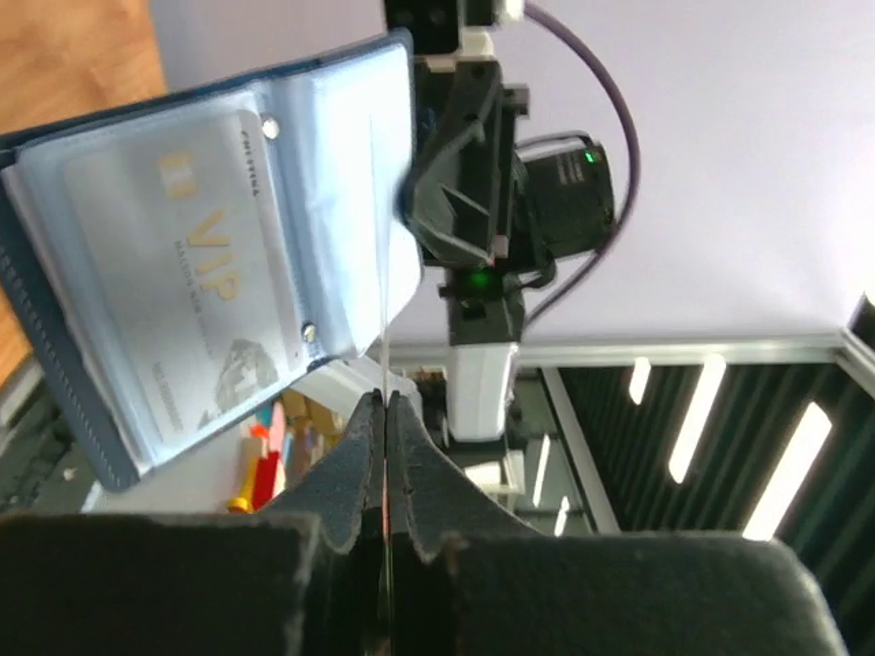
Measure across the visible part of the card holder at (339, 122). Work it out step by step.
True size ≈ 9.5 cm
Edges: (172, 95), (252, 407)
Size in the image = sqrt((252 - 172)^2 + (407 - 95)^2) = 322 px
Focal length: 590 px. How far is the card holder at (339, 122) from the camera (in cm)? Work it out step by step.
Distance from the camera = focal length * true size / size in the image = 590 * 9.5 / 322 = 17.4 cm
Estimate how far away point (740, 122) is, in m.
0.685
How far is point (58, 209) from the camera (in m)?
0.133
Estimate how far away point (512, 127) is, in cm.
30.1
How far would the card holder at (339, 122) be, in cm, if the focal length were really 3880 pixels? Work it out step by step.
Distance from the camera = focal length * true size / size in the image = 3880 * 9.5 / 322 = 114.5 cm
